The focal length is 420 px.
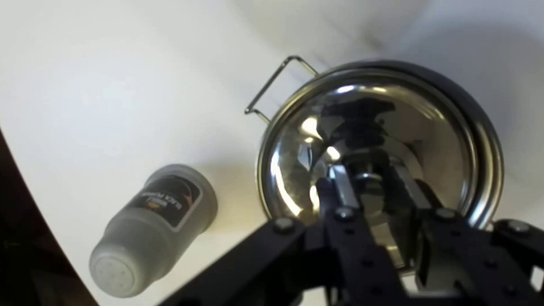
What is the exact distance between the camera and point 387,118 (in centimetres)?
17.8

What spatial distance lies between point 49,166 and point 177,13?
0.138 meters

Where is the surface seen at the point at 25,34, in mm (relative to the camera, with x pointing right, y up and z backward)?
(-142, 69, -249)

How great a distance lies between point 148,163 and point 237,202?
59mm

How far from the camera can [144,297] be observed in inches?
11.53

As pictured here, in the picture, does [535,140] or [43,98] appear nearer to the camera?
[535,140]

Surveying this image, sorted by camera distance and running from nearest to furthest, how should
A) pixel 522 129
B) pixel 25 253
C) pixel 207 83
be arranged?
pixel 522 129 → pixel 207 83 → pixel 25 253

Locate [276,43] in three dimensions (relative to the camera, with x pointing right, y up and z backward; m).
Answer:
(0.002, 0.055, -0.211)

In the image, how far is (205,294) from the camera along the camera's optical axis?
0.305 ft

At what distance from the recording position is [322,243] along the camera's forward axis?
0.399 ft

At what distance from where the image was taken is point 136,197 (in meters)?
0.221

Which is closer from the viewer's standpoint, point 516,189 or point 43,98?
point 516,189

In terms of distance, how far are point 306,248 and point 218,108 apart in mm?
129

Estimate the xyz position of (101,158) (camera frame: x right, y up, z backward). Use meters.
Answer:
(-0.105, -0.003, -0.265)

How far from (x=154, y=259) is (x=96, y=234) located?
0.112 metres

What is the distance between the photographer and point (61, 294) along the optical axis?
139.2 centimetres

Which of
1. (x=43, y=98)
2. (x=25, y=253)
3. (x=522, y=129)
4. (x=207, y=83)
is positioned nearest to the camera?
(x=522, y=129)

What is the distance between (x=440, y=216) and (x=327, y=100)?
7.4 cm

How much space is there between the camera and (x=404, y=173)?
16.1 cm

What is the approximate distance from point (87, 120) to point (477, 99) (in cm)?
21.8

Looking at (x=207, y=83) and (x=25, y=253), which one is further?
(x=25, y=253)

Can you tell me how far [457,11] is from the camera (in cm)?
18.3

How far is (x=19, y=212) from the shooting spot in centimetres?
138.5
